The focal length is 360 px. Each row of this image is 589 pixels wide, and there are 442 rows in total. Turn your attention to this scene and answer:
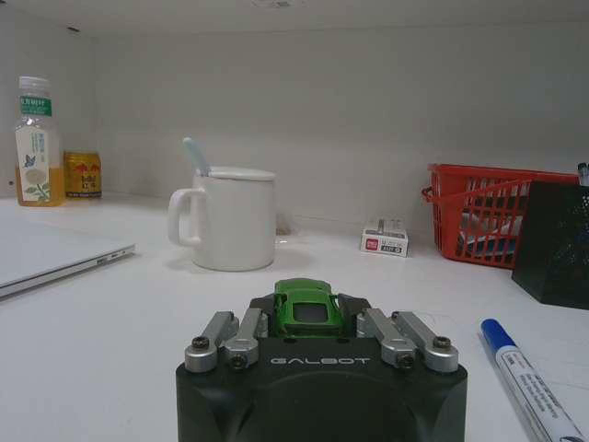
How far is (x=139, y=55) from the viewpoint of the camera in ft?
2.398

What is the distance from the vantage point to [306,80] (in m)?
0.629

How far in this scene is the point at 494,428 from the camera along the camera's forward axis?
0.170 metres

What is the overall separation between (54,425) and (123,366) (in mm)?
45

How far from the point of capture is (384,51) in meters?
0.580

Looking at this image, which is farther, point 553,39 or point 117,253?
point 553,39

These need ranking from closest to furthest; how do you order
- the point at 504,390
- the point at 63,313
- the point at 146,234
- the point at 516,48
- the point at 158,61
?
the point at 504,390 → the point at 63,313 → the point at 146,234 → the point at 516,48 → the point at 158,61

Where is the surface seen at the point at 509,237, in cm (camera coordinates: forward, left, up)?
(41.9, -25.6, -1.6)

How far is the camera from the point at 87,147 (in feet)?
2.576

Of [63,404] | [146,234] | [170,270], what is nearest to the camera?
[63,404]

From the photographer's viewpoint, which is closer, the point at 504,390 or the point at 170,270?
the point at 504,390

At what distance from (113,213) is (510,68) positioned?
0.651 m

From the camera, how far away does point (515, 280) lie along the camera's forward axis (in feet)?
1.267

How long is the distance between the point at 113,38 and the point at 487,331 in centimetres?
84.0

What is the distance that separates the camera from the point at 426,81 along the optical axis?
568mm

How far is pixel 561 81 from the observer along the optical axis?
0.513 m

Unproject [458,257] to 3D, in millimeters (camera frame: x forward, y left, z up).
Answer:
(446, -209, -42)

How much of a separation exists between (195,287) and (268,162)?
1.336 ft

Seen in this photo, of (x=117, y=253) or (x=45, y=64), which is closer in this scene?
(x=117, y=253)

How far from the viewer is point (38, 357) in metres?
0.199

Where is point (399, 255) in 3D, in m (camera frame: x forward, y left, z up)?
(0.455, -0.138, -0.040)

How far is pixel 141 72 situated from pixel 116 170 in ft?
0.717

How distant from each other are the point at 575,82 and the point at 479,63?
0.426ft
